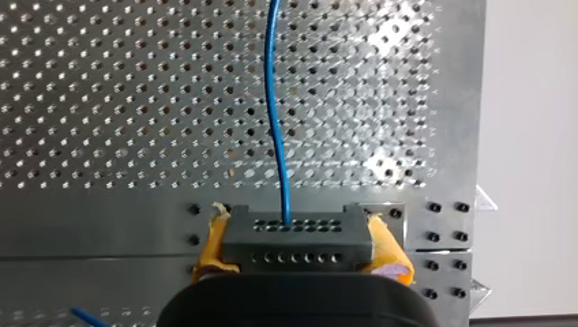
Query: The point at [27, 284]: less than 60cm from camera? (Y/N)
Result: Y
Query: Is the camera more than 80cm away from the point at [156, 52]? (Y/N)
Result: N
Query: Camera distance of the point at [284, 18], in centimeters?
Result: 39.0cm
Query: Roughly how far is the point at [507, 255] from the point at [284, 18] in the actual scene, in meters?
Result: 0.347m
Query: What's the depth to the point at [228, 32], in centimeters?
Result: 38.6cm
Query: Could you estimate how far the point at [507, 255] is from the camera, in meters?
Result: 0.455m
